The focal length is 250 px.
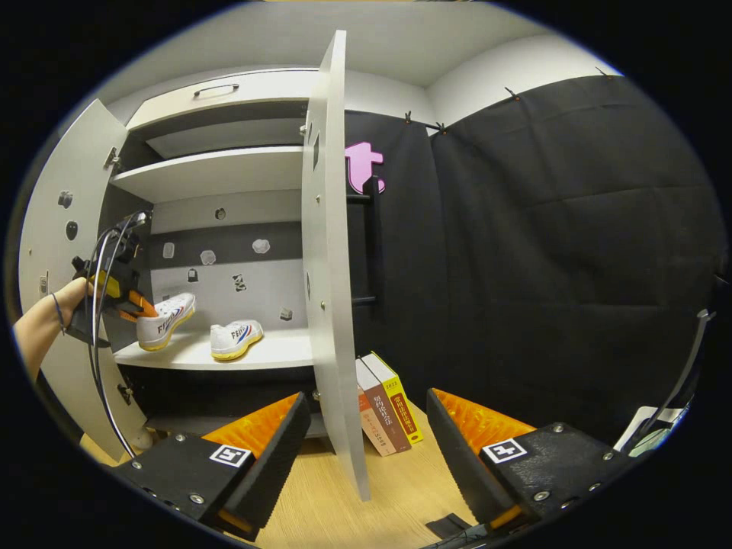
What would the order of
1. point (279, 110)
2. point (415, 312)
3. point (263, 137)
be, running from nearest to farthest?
point (279, 110) → point (263, 137) → point (415, 312)

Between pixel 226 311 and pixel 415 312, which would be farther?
pixel 415 312

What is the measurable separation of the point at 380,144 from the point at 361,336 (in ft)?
3.245

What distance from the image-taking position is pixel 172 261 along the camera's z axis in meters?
0.562

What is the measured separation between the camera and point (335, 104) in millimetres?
167

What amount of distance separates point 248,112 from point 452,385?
4.630ft

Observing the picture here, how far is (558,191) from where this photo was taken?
62.2cm

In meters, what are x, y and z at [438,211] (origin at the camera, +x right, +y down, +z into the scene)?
(0.345, -0.340, 1.087)

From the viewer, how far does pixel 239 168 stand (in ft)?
1.561

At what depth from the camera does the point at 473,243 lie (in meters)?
0.988

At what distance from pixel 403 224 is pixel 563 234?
25.86 inches

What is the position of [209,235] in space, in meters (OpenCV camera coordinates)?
(-0.464, -0.135, 0.609)

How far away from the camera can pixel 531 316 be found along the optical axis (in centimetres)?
73.9

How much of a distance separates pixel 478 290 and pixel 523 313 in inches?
9.30

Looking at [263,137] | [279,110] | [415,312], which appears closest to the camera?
[279,110]

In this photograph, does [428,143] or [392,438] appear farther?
[428,143]

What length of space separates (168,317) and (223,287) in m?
0.280

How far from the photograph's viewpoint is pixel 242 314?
0.649 metres

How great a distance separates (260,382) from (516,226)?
3.550 ft

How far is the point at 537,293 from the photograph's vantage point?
723 mm

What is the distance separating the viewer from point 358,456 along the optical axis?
187 mm

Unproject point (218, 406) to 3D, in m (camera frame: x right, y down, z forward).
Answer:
(-0.372, 0.375, 0.444)

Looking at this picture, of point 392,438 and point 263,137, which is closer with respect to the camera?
point 392,438
